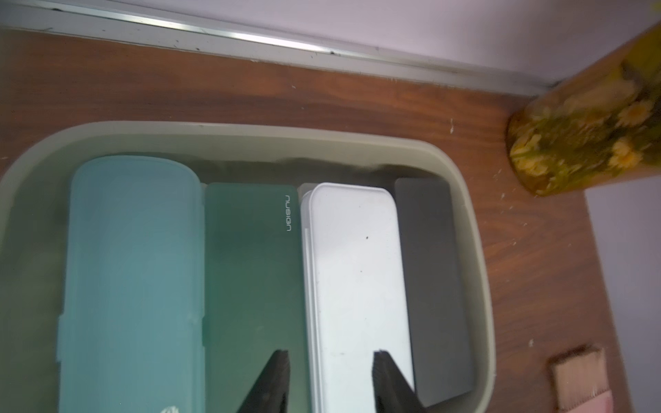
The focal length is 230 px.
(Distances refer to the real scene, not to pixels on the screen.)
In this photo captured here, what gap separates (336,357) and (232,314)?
0.084 m

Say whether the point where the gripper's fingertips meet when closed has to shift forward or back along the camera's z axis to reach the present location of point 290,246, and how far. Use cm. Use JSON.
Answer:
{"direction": "forward", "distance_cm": 8.7}

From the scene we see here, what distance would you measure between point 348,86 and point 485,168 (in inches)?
9.26

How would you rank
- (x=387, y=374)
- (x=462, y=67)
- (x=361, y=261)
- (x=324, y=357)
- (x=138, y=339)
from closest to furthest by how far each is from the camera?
1. (x=387, y=374)
2. (x=138, y=339)
3. (x=324, y=357)
4. (x=361, y=261)
5. (x=462, y=67)

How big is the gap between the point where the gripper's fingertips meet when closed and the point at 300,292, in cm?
8.8

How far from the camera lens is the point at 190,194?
0.162m

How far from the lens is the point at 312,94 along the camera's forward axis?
270 millimetres

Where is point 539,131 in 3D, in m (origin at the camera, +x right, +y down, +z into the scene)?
(0.305, -0.118, 0.336)

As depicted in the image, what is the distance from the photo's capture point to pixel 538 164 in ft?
1.124

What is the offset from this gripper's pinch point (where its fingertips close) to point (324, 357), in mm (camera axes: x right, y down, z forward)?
(-4, 48, 80)

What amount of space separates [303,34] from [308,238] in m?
0.234

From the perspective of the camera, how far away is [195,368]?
0.152 metres

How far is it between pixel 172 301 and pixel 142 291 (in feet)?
0.059

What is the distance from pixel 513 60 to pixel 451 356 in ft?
1.346

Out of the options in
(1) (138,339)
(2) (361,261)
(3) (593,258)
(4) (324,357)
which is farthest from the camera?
(3) (593,258)

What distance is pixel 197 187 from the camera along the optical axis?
16.7cm

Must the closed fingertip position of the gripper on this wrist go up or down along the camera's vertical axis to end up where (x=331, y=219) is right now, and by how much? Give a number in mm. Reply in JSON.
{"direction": "up", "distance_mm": 49}

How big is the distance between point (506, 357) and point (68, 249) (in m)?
0.463

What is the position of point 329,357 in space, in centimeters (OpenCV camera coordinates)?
(0.0, 9.9, 17.7)

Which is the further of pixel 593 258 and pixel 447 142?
pixel 593 258

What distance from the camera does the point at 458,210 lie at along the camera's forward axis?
24.7 cm

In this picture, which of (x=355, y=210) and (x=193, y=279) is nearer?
(x=193, y=279)

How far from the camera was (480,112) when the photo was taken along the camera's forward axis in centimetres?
36.0

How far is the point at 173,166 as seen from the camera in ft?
0.521

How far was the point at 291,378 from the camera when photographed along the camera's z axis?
16.9 cm

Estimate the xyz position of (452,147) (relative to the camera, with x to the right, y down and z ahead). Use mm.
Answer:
(175, -94, 330)
